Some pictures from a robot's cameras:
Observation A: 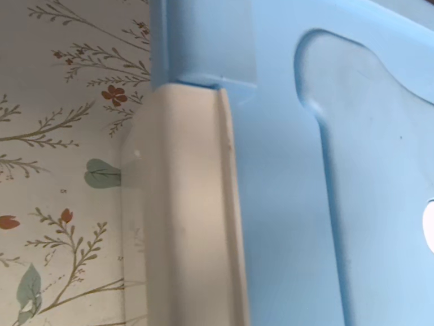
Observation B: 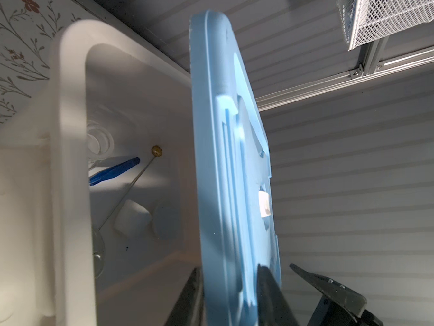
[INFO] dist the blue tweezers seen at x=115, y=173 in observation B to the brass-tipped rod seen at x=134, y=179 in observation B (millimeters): 40
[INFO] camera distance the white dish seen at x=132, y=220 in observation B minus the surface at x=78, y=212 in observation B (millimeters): 200
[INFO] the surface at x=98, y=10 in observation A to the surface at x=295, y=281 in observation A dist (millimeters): 258
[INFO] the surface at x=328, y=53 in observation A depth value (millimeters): 146
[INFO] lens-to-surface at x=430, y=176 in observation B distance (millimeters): 561
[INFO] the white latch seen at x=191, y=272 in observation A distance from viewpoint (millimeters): 103
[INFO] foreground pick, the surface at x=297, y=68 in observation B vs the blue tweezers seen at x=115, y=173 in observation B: blue tweezers seen at x=115, y=173 in observation B
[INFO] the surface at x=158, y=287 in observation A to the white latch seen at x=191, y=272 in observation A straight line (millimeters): 9
